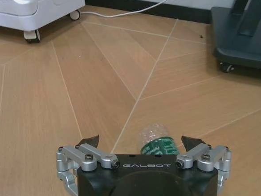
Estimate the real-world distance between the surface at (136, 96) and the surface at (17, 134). ~25.4 cm
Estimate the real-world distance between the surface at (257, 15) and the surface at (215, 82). ~20.9 cm
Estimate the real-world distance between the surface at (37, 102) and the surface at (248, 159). ~43.6 cm
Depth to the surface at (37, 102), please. ~39.2 cm
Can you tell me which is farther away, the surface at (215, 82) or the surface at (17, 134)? the surface at (215, 82)
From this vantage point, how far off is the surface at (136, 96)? ~41.7 cm
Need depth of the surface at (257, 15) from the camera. ~46.3 cm
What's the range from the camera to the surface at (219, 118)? ~37.2 cm
